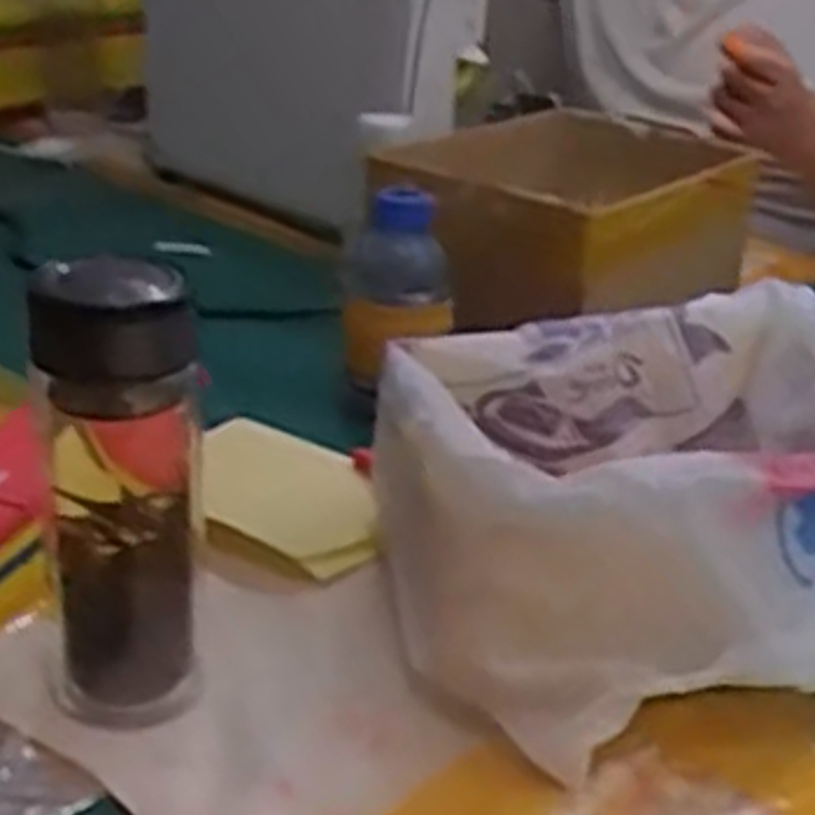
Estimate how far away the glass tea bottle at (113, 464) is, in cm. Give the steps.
Edges: (110, 256), (134, 728)
Real size ≈ 20.8 cm
Apparent size = √((134 - 110)² + (728 - 256)²) = 473 px
Focal length ≈ 1320 px
Distance from the camera = focal length × real size / apparent size = 1320 × 20.8 / 473 = 58.0 cm
